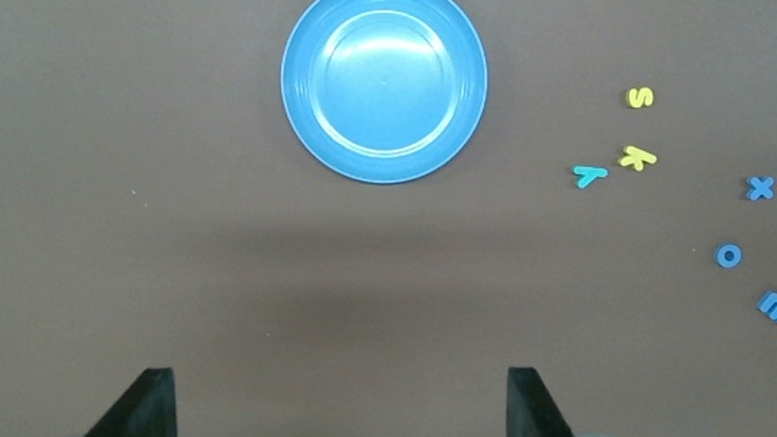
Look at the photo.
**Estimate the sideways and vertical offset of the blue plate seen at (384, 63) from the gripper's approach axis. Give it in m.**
0.016 metres right and 0.130 metres up

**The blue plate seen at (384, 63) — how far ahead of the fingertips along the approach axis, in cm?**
40.1 centimetres

